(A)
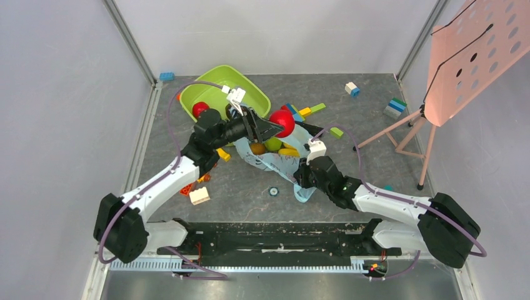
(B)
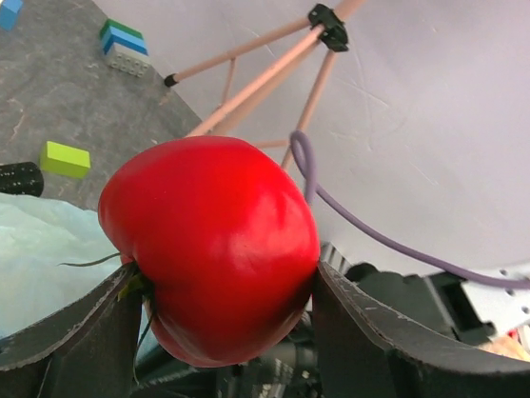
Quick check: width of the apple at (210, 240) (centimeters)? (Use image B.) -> 5.8
